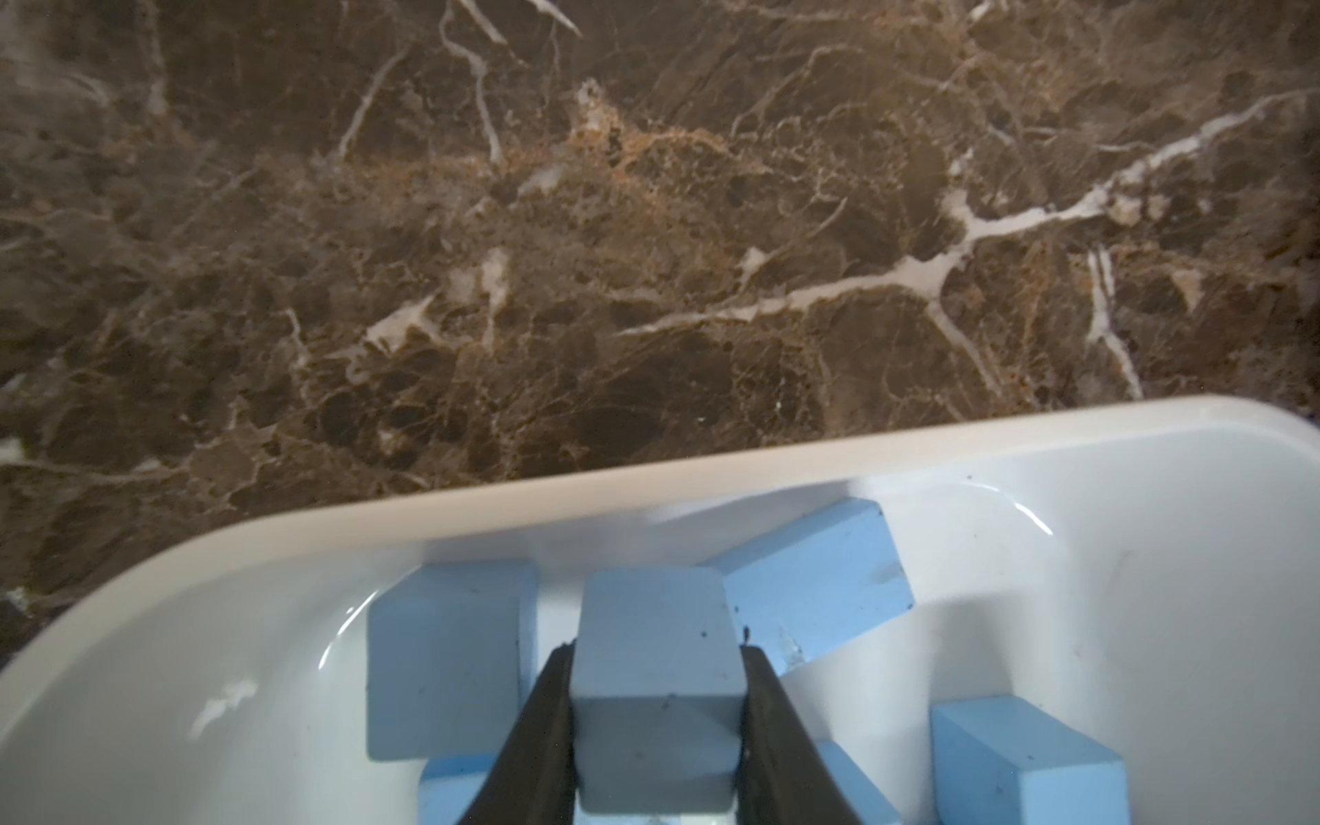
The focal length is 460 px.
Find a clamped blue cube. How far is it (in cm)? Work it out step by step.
Location: (654, 707)
Edges: (570, 693), (744, 689)
Apparent size = sqrt((744 - 570)**2 + (693 - 689)**2) = 174 px
Real size ~ 3.0 cm
Depth = focal length * real size / apparent size = 460 * 3.0 / 174 = 7.9 cm
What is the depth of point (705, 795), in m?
0.084
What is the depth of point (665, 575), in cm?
10.0
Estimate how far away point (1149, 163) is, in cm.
16.6
